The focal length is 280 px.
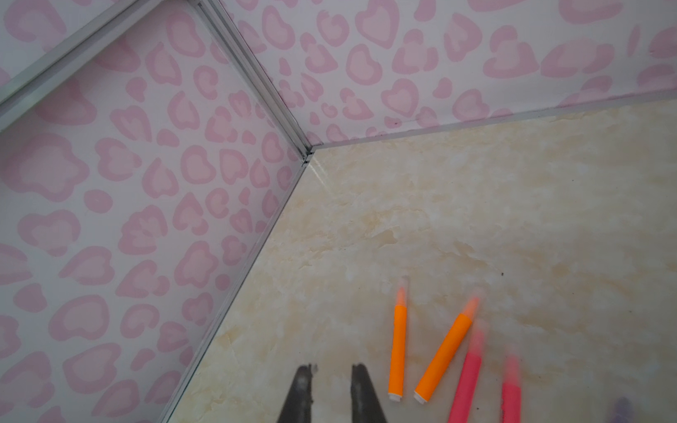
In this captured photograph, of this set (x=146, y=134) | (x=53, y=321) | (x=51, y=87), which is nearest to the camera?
(x=51, y=87)

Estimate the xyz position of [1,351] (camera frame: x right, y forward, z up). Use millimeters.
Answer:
(-447, 344, -173)

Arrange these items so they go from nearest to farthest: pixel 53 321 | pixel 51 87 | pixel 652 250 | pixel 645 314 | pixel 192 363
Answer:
pixel 645 314
pixel 652 250
pixel 51 87
pixel 53 321
pixel 192 363

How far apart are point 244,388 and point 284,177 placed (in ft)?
1.533

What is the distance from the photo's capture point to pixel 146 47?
474 millimetres

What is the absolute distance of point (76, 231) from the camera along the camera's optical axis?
1.328ft

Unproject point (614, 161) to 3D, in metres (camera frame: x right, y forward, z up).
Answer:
(0.328, 0.346, 0.055)

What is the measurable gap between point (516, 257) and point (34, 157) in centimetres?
63.8

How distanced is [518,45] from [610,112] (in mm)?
145

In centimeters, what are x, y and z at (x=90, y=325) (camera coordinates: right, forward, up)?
(-39.1, 41.8, -16.8)

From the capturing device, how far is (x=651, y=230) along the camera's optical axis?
0.289 meters

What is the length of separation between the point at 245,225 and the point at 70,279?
1.023 ft

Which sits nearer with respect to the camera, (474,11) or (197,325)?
(474,11)

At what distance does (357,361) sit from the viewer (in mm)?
344

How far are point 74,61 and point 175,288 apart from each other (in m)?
0.363

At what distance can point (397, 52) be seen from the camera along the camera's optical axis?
487 mm

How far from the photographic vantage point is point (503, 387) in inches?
10.24

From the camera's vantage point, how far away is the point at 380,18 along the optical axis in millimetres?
458

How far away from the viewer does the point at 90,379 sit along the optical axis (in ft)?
1.368

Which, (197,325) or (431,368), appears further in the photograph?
(197,325)

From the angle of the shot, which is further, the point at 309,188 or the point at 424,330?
the point at 309,188

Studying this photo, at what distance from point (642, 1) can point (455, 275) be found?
0.360m

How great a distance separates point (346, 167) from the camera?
1.958 ft
